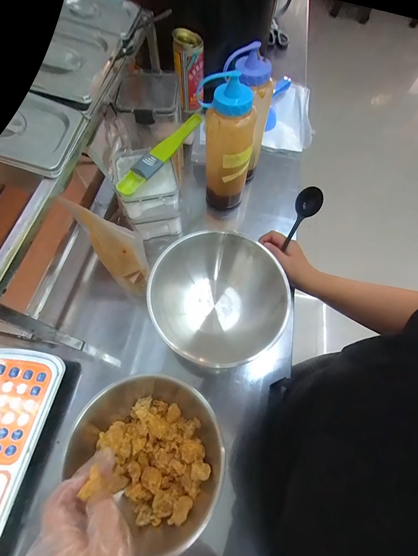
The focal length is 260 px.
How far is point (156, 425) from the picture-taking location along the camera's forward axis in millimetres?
365

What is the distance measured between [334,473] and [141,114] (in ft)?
2.026

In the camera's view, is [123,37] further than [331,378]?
Yes

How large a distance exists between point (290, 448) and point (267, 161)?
561 millimetres

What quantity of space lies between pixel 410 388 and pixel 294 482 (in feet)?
0.635

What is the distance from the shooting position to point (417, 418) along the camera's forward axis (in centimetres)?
32.0

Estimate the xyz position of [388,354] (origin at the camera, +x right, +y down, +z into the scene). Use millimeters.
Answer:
(227, 96, 330)

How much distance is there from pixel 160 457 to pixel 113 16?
690mm

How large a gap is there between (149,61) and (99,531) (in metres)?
0.770

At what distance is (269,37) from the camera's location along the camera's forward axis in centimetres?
95.1

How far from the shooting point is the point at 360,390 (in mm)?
349

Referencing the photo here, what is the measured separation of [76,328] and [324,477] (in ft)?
2.268

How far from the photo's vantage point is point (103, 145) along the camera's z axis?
1.484 ft

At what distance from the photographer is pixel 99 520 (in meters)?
0.237

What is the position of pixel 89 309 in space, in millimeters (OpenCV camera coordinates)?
(-349, 91, 767)

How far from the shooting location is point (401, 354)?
12.68 inches

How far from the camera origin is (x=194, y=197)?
72.9cm

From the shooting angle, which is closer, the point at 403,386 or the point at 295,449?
the point at 403,386

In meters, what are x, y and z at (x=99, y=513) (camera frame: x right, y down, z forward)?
(-0.100, 0.217, 0.241)

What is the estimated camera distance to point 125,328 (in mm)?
797

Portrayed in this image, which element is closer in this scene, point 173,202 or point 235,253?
point 235,253
